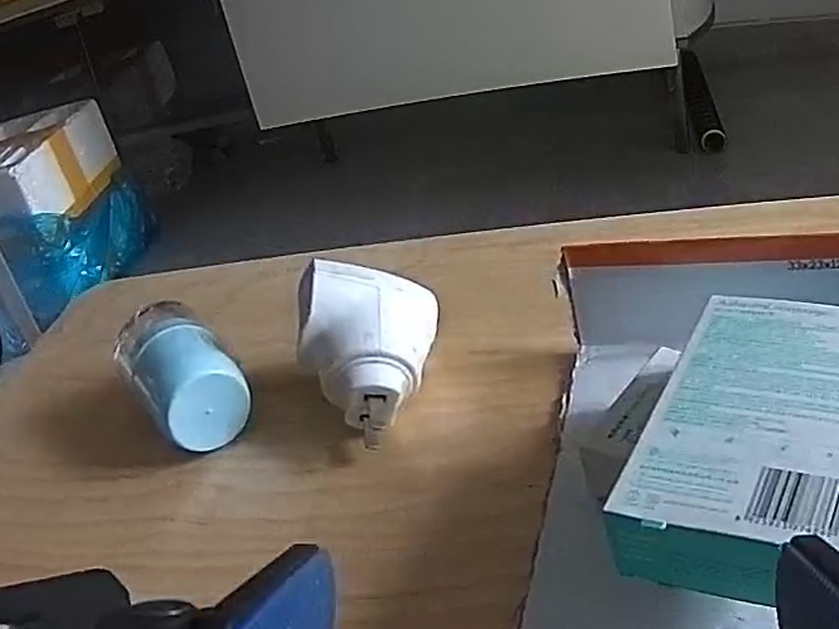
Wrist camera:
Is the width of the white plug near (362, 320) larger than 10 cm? No.
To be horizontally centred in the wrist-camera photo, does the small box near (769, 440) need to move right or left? left
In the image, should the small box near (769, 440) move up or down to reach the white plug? up
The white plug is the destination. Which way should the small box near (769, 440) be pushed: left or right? left
